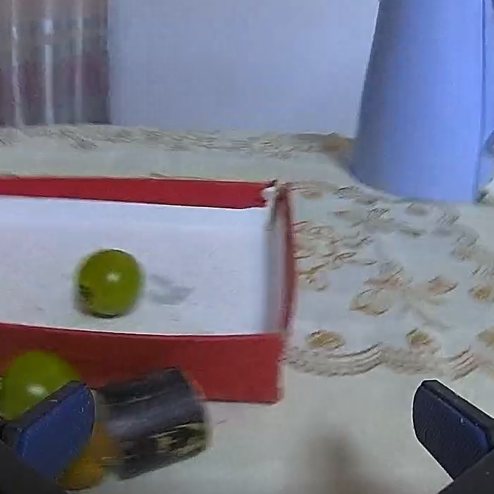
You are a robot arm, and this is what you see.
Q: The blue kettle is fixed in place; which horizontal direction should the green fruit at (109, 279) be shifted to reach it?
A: Right
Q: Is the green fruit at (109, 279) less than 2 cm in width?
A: No
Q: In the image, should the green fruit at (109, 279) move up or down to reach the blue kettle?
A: Up
